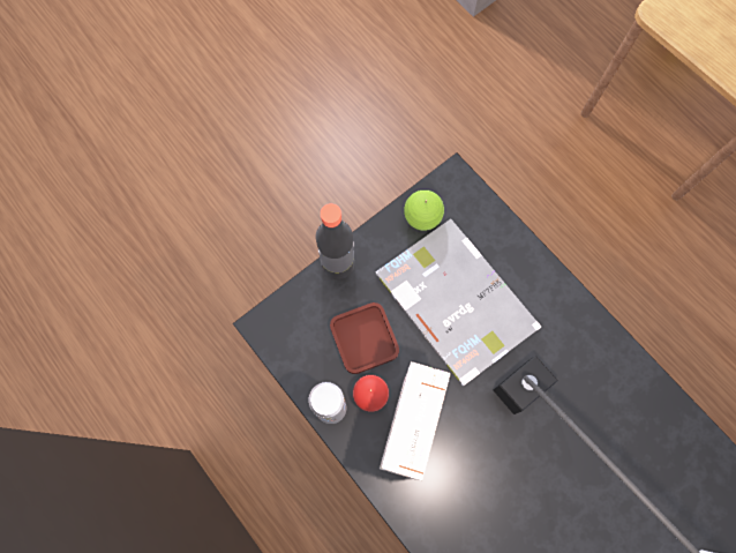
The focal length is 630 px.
The camera sees pixel (618, 498) at a depth of 40.2 inches.
The camera sees the box at (414, 421) at a depth of 34.4 inches.
The camera sees the tray at (365, 338) at a depth of 43.2 inches.
The camera sees the book at (457, 301) at a depth of 43.6 inches.
